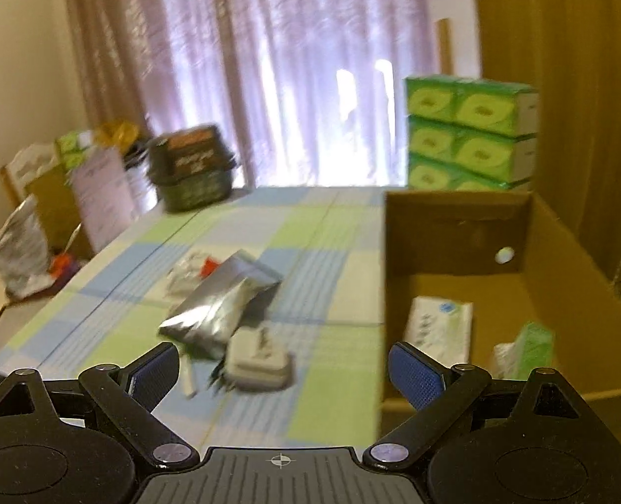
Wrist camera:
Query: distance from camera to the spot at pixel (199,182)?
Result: Roughly 773 millimeters.
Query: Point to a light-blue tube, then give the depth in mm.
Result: Light-blue tube not visible.
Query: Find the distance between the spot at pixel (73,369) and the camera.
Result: Roughly 399 millimeters.
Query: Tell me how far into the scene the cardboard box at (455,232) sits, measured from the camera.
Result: Roughly 472 millimeters.
